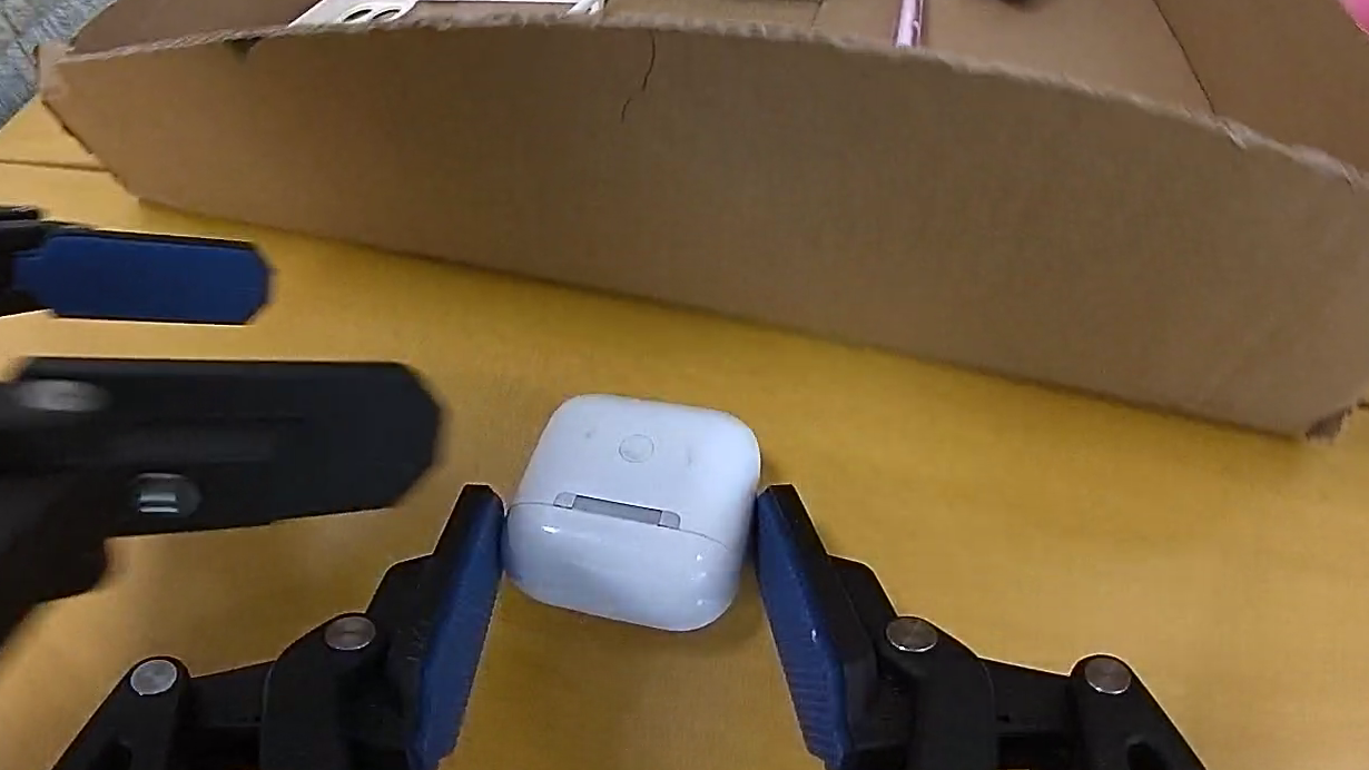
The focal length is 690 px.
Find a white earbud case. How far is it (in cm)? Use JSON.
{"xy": [633, 513], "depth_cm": 10.7}
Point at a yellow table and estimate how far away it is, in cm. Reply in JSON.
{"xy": [1079, 558], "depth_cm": 10.9}
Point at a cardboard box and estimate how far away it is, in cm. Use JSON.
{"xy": [745, 179], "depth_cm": 11.3}
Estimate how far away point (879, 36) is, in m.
0.223
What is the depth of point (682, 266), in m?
0.142
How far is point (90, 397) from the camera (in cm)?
5.1
